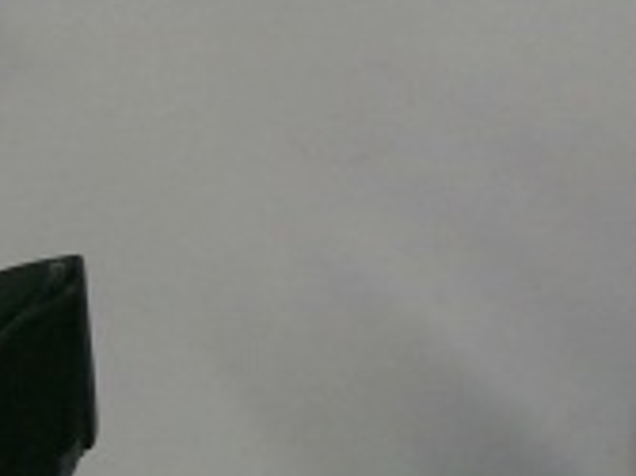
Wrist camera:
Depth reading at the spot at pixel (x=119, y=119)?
That's 27.9 cm.

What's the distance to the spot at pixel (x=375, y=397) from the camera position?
Close to 20.2 cm.

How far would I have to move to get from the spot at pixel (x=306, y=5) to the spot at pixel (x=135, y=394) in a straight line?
My estimate is 14.1 cm.

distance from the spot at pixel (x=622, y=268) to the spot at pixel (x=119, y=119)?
approx 16.8 cm

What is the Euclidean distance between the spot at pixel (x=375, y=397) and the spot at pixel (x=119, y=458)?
They're about 6.7 cm apart.

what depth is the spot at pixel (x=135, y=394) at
Close to 22.3 cm.

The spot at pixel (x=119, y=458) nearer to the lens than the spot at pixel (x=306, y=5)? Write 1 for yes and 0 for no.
1

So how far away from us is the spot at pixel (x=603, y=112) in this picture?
22.4 cm from the camera.

